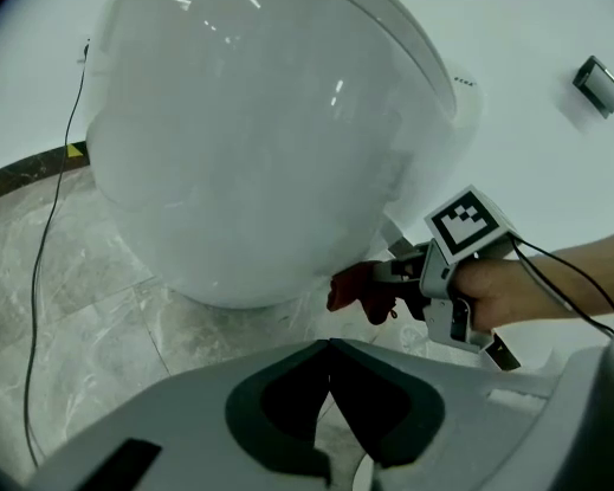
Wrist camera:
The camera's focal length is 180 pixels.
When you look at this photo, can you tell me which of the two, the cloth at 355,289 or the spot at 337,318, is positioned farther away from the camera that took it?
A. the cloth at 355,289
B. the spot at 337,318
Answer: B
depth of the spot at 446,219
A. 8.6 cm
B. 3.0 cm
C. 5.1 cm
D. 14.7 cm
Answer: D
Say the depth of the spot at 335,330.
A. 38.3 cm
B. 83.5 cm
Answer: A
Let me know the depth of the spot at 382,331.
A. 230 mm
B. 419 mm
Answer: B
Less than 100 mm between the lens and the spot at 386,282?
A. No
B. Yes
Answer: A
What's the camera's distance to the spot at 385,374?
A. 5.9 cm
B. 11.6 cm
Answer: A
